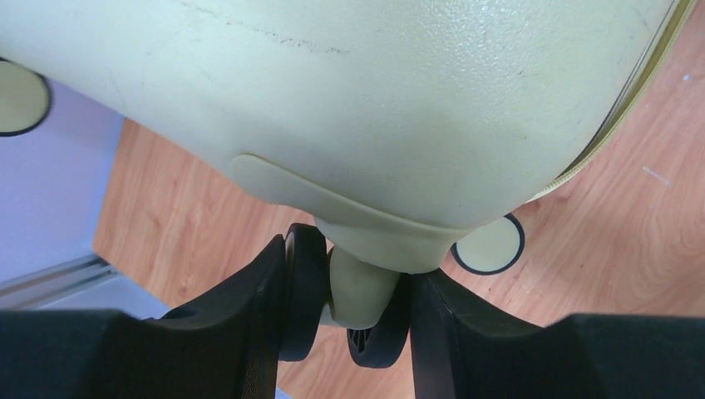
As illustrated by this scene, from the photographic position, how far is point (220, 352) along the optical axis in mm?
61

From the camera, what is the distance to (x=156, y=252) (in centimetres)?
43.9

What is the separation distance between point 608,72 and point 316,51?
0.060 meters

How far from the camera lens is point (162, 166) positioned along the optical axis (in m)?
0.412

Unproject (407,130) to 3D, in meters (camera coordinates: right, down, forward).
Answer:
(0.010, -0.015, 0.076)

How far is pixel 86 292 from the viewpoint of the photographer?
1.545 ft

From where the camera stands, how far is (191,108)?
0.083m

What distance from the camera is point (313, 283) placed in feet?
0.371

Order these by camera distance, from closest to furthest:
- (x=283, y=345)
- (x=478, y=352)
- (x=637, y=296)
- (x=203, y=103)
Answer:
(x=478, y=352) → (x=203, y=103) → (x=283, y=345) → (x=637, y=296)

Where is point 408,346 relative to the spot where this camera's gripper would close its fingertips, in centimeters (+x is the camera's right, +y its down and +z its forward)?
(5.0, 12.2, 20.3)

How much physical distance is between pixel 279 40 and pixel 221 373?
6.4cm

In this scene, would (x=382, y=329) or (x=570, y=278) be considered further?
(x=570, y=278)

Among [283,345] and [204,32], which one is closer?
[204,32]

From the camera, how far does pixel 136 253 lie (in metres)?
0.450

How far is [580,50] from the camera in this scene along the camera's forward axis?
6.9cm

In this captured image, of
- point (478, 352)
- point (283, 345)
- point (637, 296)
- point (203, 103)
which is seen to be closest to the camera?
point (478, 352)

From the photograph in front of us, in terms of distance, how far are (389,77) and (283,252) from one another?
3.03 inches

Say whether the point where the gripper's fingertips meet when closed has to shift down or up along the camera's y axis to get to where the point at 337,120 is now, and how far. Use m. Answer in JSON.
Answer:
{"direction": "up", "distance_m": 0.036}

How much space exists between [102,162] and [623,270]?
55.0 centimetres

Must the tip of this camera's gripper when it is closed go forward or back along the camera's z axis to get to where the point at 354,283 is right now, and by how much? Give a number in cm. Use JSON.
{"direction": "back", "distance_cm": 3.6}

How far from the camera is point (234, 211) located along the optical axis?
15.47 inches

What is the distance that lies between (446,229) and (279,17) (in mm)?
62

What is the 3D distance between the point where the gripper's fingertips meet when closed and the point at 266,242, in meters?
0.259

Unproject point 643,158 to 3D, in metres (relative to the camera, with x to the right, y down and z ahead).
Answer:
(0.216, -0.034, 0.269)

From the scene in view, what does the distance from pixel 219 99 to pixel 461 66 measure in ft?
0.171

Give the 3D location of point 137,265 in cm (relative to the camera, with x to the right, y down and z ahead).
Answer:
(-28.2, 7.9, 45.3)

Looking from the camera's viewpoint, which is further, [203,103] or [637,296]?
[637,296]
